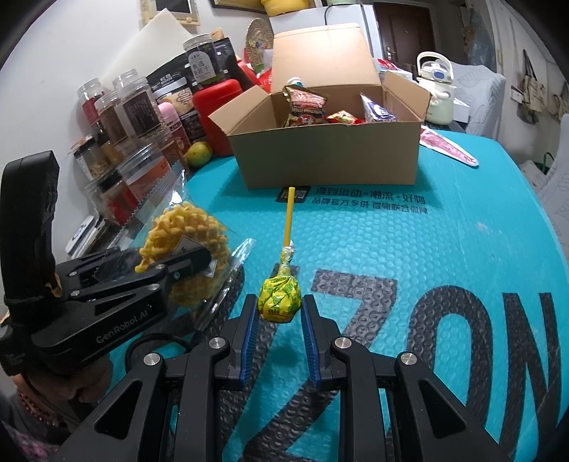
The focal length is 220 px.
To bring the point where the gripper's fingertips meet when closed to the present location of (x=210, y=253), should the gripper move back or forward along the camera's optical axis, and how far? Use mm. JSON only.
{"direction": "forward", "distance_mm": 39}

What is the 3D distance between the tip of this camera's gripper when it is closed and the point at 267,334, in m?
0.04

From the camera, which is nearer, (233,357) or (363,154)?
(233,357)

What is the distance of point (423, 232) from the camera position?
18.4 centimetres

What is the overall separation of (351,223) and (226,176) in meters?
0.23

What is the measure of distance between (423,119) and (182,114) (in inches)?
18.26

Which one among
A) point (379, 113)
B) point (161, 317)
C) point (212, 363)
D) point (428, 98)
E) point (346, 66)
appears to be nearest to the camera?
point (212, 363)

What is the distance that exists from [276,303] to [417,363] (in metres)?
0.07

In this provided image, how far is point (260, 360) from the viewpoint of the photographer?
144 mm

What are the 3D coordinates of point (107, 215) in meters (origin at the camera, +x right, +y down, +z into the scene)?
(-0.355, -0.057, 0.347)

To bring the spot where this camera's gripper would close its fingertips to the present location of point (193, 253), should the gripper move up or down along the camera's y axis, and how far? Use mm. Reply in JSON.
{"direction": "up", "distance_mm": 29}

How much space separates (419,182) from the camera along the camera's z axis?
0.24 meters

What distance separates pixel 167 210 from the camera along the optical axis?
0.488 feet

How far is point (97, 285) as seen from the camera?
9.5 centimetres

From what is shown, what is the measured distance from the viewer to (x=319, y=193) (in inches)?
10.34

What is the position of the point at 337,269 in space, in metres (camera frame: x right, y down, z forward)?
(0.050, 0.023, 0.183)

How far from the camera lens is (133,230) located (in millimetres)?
134

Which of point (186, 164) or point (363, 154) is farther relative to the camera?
point (186, 164)

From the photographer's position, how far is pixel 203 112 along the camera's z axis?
1.134 ft

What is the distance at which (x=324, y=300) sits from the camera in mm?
167

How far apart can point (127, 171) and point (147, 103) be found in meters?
0.12

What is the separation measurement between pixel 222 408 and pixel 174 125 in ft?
1.56

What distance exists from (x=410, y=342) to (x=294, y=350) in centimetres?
8.5

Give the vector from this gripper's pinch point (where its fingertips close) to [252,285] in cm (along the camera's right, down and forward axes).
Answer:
(-2.5, 0.1, 6.3)

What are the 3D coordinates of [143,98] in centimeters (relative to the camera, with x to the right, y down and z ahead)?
(-22.5, -23.9, 25.3)

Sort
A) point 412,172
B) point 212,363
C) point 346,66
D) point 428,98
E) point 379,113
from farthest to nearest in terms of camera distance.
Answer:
point 346,66 > point 379,113 > point 412,172 > point 428,98 > point 212,363

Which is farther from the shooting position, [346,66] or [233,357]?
[346,66]
